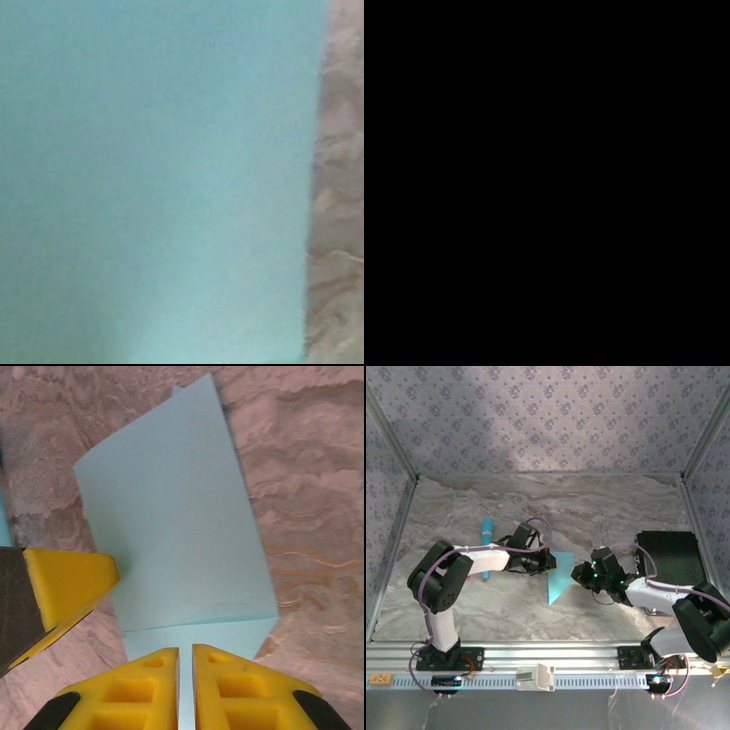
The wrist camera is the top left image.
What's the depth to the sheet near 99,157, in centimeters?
10.1 cm.

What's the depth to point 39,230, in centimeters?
9.6 cm.

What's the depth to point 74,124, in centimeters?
9.6 cm.

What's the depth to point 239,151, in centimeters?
12.8 cm.

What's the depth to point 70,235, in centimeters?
10.1 cm.

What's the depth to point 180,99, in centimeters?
11.2 cm.

